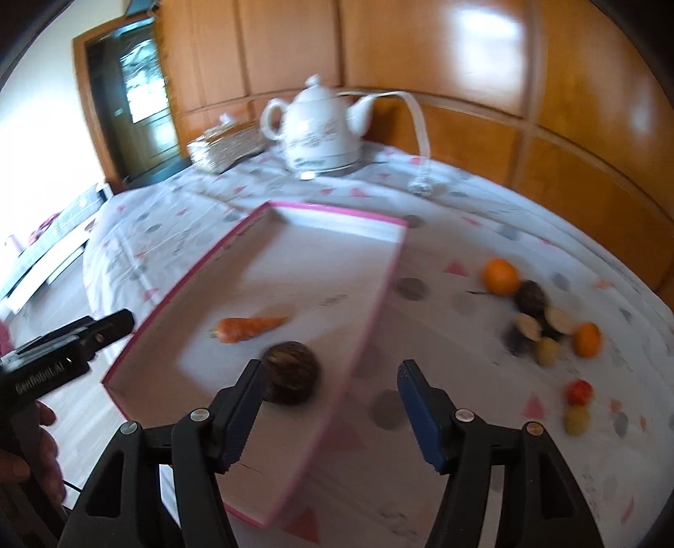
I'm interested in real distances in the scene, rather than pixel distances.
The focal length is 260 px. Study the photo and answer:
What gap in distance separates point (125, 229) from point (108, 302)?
24.1 cm

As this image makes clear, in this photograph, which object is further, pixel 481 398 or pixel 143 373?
pixel 143 373

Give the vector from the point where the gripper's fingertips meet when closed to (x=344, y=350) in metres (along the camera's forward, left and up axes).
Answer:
(0.072, -0.009, -0.008)

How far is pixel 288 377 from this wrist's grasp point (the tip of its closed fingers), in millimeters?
47

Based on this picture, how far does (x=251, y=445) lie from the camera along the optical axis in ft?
0.500

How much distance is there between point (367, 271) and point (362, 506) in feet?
0.686

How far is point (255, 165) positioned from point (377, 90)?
320mm

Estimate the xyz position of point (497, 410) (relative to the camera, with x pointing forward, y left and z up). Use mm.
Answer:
(159, -131, -92)

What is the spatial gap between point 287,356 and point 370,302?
0.316 feet

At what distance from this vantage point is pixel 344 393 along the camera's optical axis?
0.180 metres

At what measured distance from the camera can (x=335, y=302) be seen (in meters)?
0.235

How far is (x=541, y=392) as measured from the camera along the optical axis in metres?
0.161

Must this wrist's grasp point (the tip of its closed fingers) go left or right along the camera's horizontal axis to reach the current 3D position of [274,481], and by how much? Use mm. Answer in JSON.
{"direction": "left", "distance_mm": 38}

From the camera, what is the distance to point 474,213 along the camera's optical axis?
33.7 centimetres

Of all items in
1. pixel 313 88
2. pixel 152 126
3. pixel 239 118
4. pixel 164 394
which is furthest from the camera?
pixel 152 126

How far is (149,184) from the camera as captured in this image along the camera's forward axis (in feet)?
1.990

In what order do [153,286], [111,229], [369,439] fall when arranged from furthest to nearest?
[111,229]
[153,286]
[369,439]

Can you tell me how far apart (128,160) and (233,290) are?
428.6 cm

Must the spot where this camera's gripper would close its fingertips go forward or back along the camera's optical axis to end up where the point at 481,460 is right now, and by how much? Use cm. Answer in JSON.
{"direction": "back", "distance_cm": 7.8}

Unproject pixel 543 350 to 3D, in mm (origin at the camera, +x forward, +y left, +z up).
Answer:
(174, -193, -52)

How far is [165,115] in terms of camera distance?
2664 mm

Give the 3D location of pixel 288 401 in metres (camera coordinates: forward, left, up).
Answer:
(0.158, 0.028, -0.070)

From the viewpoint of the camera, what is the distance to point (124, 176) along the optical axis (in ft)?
8.911

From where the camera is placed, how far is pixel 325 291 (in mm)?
245

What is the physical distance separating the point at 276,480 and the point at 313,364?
8.7 centimetres

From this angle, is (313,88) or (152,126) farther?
(152,126)
